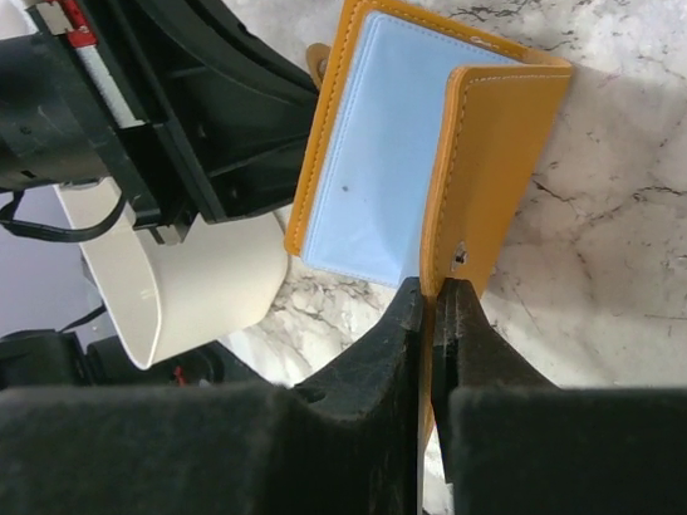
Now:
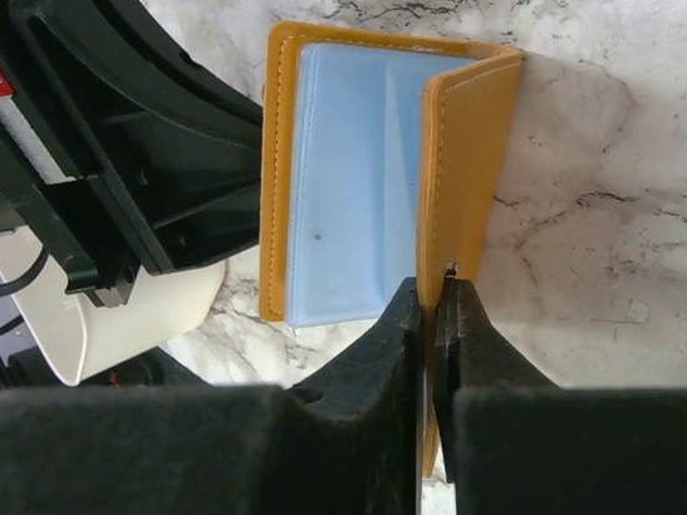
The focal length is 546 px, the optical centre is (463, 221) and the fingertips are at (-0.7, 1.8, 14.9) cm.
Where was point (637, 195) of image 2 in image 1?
out of view
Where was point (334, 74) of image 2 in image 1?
[391, 46]
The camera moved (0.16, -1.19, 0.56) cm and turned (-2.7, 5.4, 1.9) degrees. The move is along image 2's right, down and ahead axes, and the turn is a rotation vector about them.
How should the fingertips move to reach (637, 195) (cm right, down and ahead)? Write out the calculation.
In image 1: out of view, so can't triangulate
Depth by eye ~ 16.2 cm
Right of the camera = (x - centre x) * depth / focal length = (637 - 463) * 16.2 / 546 = 5.2 cm
Down from the camera = (y - centre y) * depth / focal length = (195 - 221) * 16.2 / 546 = -0.8 cm
Offset = (right, down, depth) - fingertips = (5.2, -0.8, 16.2) - (-0.7, 1.8, 14.9) = (5.9, -2.6, 1.3) cm
Is that point where the fingertips would close? no
